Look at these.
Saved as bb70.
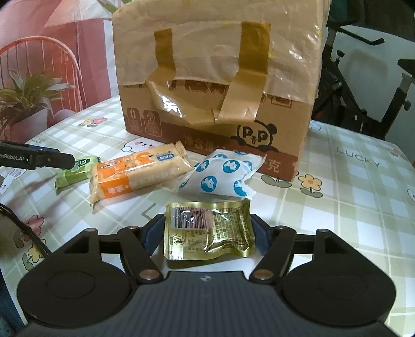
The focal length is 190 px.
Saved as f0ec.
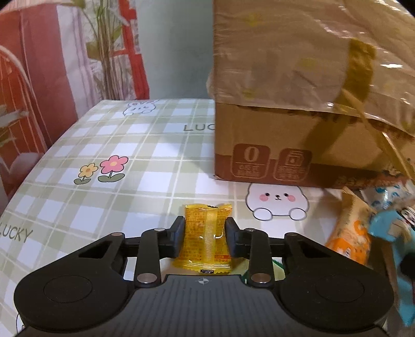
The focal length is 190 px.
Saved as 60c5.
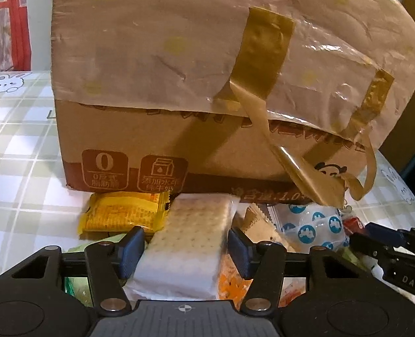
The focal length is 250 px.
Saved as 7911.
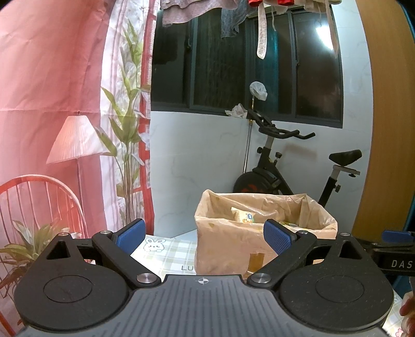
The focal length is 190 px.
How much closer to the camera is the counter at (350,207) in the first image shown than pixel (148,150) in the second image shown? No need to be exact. 9 centimetres
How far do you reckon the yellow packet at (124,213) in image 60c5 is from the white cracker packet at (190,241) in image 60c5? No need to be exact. 6 centimetres
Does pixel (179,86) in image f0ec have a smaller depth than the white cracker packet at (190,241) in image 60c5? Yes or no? No
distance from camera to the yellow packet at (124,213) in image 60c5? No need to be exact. 17 centimetres
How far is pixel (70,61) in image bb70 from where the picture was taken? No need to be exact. 43 centimetres
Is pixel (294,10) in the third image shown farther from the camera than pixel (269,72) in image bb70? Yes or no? No
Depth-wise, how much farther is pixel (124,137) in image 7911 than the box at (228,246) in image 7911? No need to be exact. 36 centimetres
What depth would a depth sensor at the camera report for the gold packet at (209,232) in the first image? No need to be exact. 12 centimetres
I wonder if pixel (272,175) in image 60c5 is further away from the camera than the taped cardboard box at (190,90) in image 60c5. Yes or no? Yes
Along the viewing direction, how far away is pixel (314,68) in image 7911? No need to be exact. 135 centimetres
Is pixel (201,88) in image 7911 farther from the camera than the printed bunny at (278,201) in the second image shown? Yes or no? Yes
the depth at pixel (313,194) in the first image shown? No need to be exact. 19 centimetres
